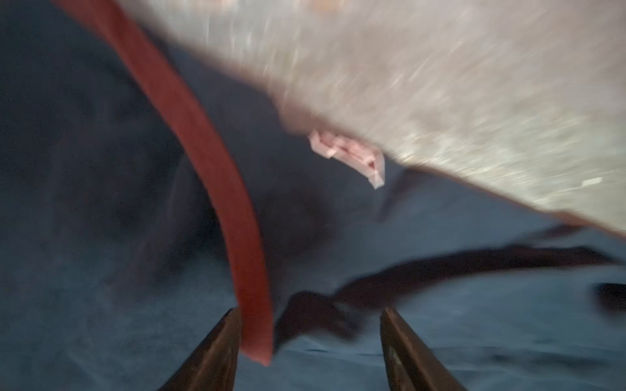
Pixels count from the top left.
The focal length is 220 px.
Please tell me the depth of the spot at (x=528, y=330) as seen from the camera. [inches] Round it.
7 inches

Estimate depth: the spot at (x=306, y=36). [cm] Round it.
15 centimetres

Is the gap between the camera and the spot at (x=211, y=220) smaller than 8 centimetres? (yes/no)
No

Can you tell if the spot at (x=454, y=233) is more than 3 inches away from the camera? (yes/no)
Yes

